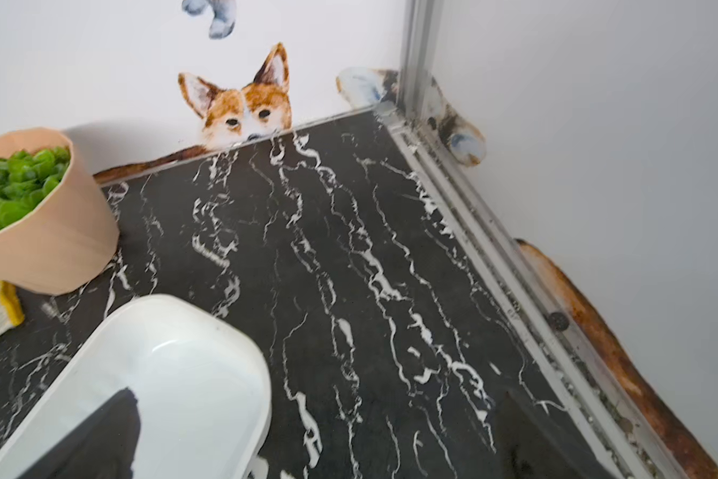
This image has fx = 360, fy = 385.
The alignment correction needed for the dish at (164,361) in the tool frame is 14.8 centimeters left and 19.1 centimeters down.
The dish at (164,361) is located 30.2 centimeters from the end effector's fingertips.
